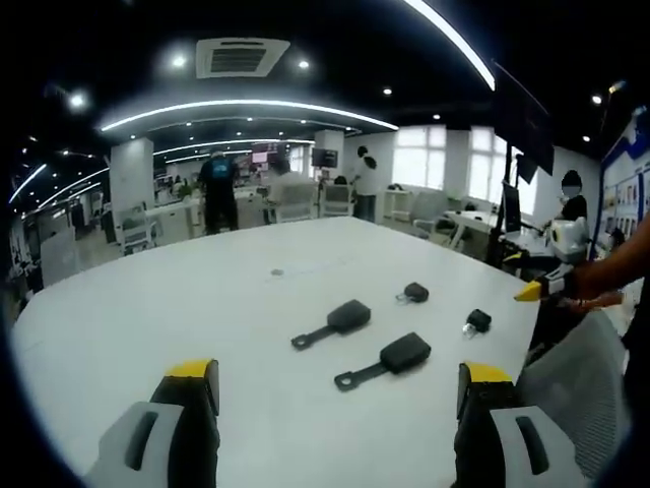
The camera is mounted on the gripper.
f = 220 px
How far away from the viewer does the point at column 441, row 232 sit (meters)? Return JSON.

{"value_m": 2.43}

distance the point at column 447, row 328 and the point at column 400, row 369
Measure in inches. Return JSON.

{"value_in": 6}

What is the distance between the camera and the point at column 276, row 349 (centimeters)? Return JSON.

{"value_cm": 32}

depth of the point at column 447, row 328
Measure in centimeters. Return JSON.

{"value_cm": 36}

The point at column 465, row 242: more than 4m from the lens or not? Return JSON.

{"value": false}

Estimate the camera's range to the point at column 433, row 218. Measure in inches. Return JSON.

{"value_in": 102}

